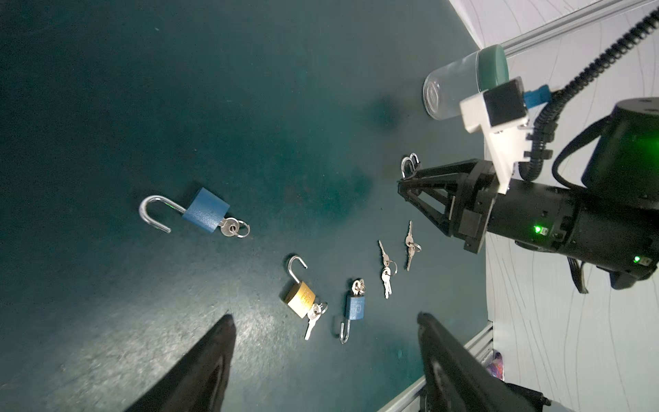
- In a coordinate system for this image where y increases upward, would the big blue padlock at pixel (207, 210) get a higher y value than the brass padlock at pixel (300, 298)?
- yes
- Which side border of the image, right or left, has more space between it and the big blue padlock at pixel (207, 210)?
- right
